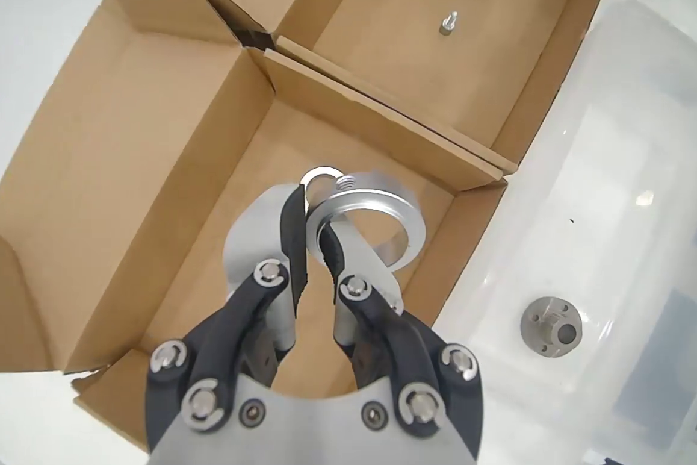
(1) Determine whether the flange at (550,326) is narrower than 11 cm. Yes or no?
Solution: yes
